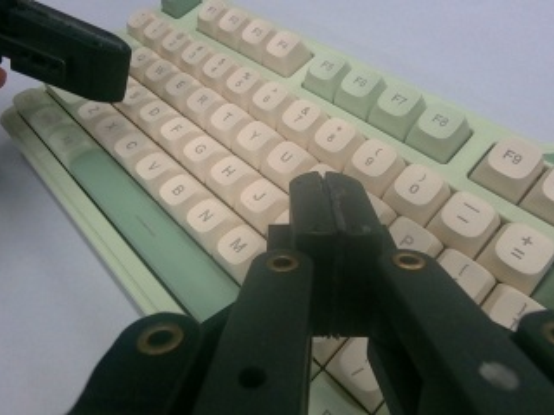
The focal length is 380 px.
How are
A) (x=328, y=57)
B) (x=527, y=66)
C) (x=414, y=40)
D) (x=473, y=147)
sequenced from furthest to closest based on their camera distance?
1. (x=414, y=40)
2. (x=527, y=66)
3. (x=328, y=57)
4. (x=473, y=147)

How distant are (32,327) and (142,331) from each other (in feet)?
0.432

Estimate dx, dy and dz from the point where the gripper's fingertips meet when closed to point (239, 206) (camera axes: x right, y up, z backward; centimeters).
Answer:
(-2.8, 0.9, -3.1)

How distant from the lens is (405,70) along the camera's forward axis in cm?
21.0

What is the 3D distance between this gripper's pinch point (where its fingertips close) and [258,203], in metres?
0.036

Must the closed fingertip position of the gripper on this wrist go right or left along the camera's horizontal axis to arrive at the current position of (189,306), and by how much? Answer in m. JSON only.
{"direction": "left", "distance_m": 0.044}

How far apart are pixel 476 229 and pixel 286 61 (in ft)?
0.369

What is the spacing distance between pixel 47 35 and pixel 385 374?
15.3 centimetres

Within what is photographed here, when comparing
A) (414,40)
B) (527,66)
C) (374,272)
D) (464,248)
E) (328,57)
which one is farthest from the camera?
(414,40)

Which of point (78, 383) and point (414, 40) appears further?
point (414, 40)

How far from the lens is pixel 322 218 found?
0.083m

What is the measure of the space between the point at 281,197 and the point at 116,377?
0.094 m

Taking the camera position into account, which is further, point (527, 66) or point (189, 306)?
point (527, 66)

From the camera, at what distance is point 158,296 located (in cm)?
13.5

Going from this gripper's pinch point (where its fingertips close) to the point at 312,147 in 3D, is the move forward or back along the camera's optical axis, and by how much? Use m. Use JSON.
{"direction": "forward", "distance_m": 0.037}

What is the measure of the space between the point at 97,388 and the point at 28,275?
6.04 inches

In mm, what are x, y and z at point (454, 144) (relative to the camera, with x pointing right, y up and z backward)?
(65, 23, -135)

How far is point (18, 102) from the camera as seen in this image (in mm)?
203

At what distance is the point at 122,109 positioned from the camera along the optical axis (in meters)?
0.188

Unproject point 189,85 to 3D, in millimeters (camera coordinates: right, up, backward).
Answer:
(-42, 59, -182)

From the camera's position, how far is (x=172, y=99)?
18.4cm

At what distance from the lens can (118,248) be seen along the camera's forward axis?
0.148m

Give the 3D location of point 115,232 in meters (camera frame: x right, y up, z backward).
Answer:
(-0.064, -0.010, -0.152)

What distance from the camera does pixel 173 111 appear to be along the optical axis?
0.178m

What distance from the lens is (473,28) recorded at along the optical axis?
0.219 metres

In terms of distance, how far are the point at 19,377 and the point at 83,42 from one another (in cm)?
13.0

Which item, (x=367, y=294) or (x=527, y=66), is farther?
(x=527, y=66)
